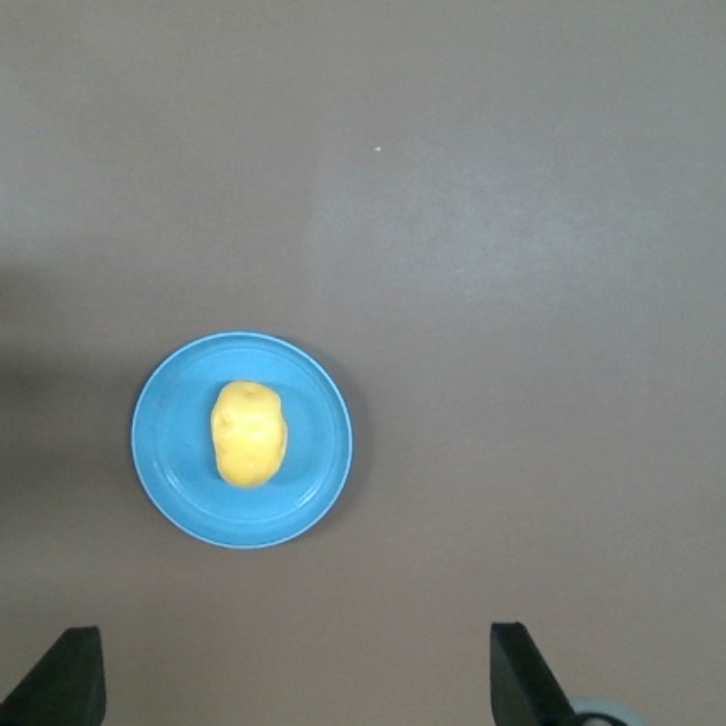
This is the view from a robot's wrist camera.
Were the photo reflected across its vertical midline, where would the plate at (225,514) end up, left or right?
Right.

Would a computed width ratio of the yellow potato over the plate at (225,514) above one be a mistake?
Yes.

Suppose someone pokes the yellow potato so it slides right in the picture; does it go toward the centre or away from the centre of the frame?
Toward the centre.

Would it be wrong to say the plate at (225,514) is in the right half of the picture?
Yes.

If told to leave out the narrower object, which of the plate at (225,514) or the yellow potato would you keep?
The plate.

